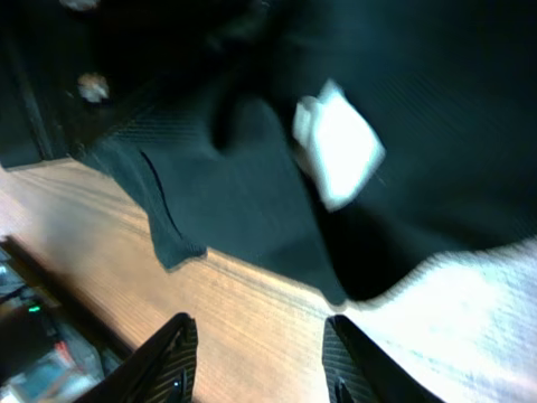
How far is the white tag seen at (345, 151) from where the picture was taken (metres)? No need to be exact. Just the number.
0.14
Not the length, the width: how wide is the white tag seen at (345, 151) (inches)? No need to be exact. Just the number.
1
